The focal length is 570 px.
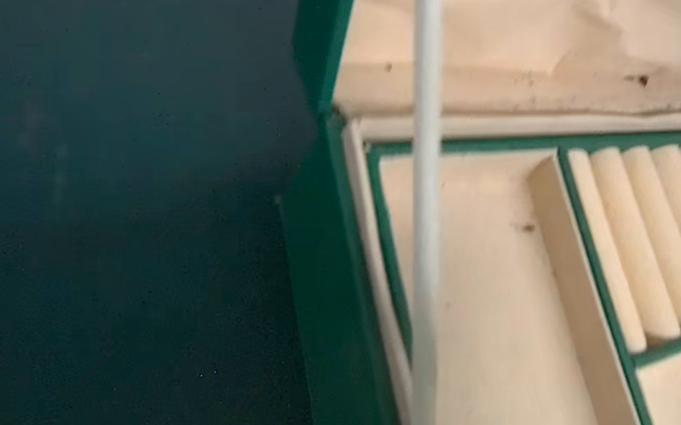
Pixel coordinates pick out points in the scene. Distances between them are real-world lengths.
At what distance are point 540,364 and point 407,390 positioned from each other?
49mm

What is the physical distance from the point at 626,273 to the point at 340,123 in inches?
3.86

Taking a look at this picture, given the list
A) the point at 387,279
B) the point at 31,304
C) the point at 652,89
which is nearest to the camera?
the point at 387,279

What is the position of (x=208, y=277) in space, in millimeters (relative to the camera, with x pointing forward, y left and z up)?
(188, 36, -17)

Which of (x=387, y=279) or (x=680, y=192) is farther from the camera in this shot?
(x=680, y=192)

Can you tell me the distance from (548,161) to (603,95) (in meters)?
0.043

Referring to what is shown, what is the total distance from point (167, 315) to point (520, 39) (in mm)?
128

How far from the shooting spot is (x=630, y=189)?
0.575 feet

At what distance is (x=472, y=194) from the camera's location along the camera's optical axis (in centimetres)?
16.6

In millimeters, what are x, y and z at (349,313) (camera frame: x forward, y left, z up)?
(145, -4, -23)

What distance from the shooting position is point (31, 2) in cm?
20.2

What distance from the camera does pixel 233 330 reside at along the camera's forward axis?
0.605ft

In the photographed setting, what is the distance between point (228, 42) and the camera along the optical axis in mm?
216

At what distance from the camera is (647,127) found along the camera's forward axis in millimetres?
185

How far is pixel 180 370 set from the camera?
17.7 centimetres

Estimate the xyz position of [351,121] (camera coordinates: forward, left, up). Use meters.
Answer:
(0.149, -0.004, 0.022)

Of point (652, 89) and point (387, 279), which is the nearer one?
point (387, 279)

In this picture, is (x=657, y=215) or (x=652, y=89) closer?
(x=657, y=215)

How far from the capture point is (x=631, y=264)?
0.166 m

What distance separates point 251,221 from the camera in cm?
19.7

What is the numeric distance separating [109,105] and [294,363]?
9.2cm

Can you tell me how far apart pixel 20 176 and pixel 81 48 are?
0.138 feet

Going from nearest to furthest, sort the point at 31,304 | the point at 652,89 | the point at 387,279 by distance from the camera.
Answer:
1. the point at 387,279
2. the point at 31,304
3. the point at 652,89
